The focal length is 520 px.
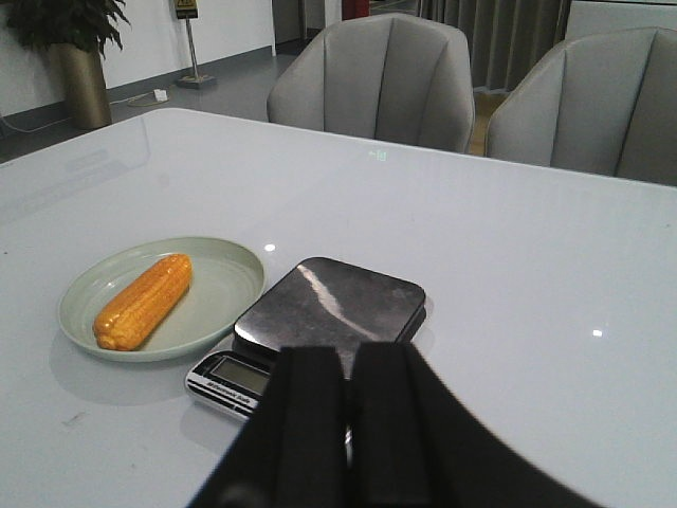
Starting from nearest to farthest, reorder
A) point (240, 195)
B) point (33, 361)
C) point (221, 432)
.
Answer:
point (221, 432) < point (33, 361) < point (240, 195)

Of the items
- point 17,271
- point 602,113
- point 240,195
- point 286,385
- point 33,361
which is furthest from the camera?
point 602,113

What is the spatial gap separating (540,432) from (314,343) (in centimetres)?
18.4

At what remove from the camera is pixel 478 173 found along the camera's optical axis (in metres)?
0.81

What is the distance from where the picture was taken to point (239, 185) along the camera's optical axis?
2.612 ft

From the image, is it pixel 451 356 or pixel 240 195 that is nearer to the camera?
pixel 451 356

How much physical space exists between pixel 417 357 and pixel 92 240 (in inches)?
25.33

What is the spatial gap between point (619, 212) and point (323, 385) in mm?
706

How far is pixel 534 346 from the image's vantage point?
474mm

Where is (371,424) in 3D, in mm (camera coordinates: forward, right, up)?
(85, 6, -30)

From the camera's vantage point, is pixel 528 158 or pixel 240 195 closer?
pixel 240 195

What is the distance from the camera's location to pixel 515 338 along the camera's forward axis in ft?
1.59

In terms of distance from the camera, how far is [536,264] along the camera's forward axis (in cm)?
58.9

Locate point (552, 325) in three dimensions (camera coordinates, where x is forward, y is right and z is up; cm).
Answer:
(49.9, 20.7, -8.0)

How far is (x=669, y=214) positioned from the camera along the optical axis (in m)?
0.68

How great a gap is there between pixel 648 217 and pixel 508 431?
0.42 m

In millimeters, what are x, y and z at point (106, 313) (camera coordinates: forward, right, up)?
(456, -199, -63)

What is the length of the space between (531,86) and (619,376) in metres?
0.72

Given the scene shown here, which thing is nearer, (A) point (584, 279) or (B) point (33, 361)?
(B) point (33, 361)

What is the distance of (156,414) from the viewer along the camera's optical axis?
1.378ft

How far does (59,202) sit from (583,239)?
0.71 meters

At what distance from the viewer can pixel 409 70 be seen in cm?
115.4

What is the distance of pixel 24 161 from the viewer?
0.90 metres
